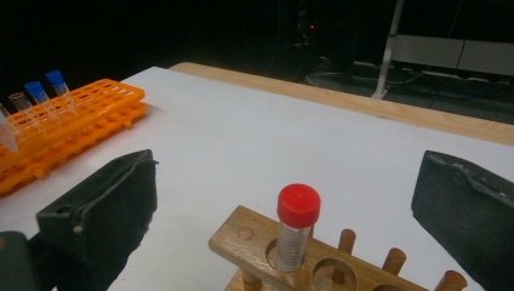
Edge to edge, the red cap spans 1.9 centimetres.
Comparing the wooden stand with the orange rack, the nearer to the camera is the wooden stand.
